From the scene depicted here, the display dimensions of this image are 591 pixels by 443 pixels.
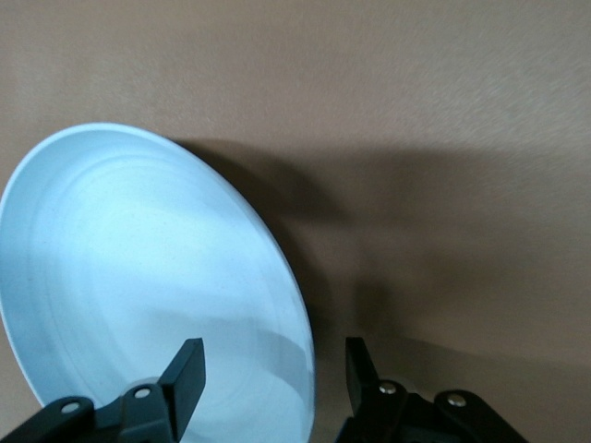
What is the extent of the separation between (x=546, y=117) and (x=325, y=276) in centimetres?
10.4

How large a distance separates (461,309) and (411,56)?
0.10m

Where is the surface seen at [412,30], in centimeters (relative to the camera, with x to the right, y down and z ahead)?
(4.3, -7.2, 13.3)

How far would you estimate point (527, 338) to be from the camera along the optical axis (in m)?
0.14

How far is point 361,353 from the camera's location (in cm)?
13.8

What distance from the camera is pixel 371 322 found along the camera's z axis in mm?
160

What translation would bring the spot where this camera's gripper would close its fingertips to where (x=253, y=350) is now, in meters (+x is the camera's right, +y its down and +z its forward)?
(-0.012, 0.005, 0.017)

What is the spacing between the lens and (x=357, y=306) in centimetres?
16.1

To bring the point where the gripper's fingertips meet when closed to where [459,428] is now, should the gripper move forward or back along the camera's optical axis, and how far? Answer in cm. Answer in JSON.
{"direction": "back", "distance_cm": 7.2}

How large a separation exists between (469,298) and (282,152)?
100 millimetres

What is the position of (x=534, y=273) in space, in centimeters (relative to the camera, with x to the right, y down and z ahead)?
(8.9, 1.9, 13.4)

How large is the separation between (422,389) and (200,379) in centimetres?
9.7

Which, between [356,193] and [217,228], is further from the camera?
[217,228]

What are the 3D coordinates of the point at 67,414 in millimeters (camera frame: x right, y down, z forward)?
(-65, 54, 100)

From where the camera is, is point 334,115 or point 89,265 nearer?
point 334,115

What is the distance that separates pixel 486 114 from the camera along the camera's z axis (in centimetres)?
13.0

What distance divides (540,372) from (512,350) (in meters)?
0.01

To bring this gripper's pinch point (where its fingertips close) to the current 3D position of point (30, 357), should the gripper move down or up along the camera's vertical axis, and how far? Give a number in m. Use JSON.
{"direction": "down", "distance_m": 0.023}

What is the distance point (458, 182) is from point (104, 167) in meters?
0.17

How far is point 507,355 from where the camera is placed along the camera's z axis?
0.467 feet

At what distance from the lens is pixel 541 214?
129mm

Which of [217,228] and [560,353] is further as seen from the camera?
[217,228]

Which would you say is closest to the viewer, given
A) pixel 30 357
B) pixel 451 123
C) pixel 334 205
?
pixel 451 123

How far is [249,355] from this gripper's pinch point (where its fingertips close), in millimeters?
24

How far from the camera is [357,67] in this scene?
14.3 cm

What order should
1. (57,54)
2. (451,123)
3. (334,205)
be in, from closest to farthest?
(451,123) < (334,205) < (57,54)

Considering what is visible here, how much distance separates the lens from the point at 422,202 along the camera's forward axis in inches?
5.64
